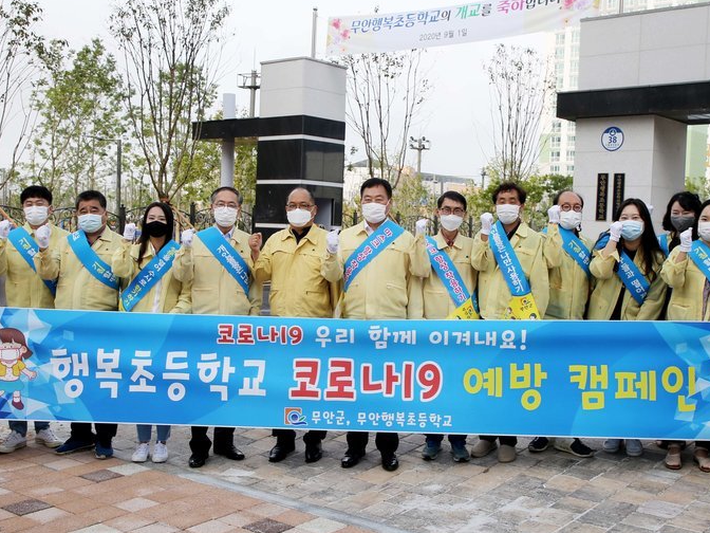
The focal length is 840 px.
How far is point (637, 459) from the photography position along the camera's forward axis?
18.5 feet

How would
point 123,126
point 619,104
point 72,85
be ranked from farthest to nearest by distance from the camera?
point 123,126, point 72,85, point 619,104

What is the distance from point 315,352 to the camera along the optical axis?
5.37m

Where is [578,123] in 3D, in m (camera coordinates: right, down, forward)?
(4.29, -2.75, 16.12)

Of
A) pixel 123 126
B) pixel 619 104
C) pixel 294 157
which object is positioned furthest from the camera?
pixel 123 126

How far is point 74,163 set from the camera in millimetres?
27439

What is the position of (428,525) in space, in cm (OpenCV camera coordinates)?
(39, 136, 444)

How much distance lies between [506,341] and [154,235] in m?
2.41

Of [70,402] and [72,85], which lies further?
[72,85]

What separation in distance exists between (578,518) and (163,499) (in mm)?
2284

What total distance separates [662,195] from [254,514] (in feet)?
42.7

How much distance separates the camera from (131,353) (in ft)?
17.8

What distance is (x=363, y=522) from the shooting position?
4437 mm

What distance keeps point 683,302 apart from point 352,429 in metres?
2.32

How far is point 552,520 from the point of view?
4.51 meters

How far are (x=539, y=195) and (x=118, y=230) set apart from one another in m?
20.7

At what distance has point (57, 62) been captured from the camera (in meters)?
18.6

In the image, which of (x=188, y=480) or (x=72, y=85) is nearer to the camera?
(x=188, y=480)

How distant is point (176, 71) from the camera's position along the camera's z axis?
17536mm

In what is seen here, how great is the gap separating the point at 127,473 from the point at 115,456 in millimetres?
416

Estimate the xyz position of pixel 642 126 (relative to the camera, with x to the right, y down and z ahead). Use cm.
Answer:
(525, -255, 1530)

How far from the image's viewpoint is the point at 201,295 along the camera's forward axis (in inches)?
220

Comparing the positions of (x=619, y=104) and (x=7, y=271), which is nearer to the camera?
(x=7, y=271)
